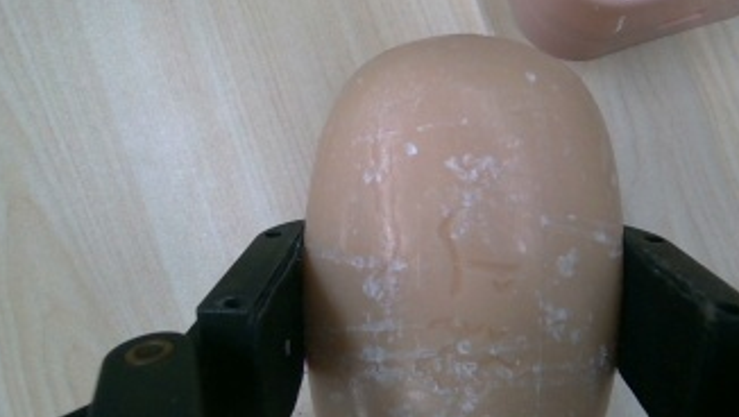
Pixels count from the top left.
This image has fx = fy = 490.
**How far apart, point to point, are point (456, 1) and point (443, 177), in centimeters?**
10.7 cm

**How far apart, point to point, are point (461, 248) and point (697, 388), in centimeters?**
3.7 cm

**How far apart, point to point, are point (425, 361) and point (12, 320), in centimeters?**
14.9 cm

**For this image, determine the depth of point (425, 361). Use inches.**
2.8 in

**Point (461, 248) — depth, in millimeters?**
70 mm

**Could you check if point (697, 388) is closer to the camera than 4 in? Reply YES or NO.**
YES

